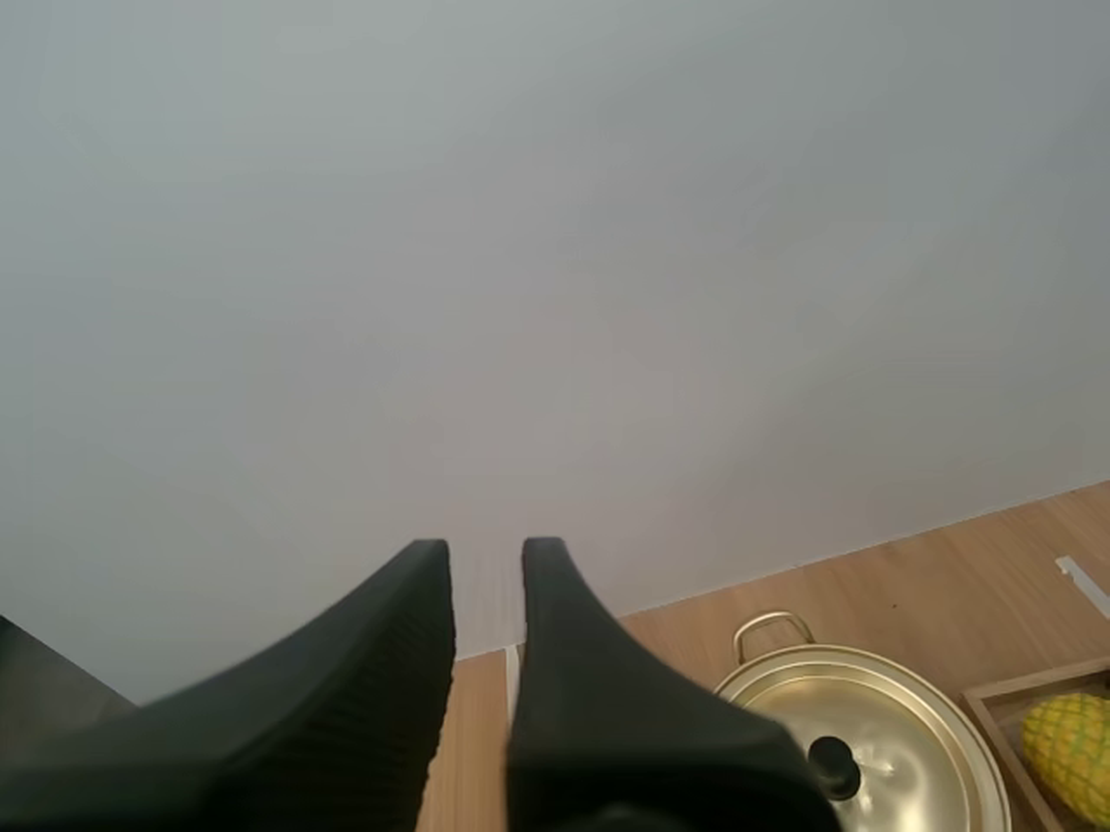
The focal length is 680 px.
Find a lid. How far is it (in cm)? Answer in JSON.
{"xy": [899, 761], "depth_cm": 37.7}
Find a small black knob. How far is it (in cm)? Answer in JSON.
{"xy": [829, 754], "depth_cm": 36.2}
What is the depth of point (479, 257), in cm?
38.3
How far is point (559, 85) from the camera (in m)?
0.33
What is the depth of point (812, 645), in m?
0.44
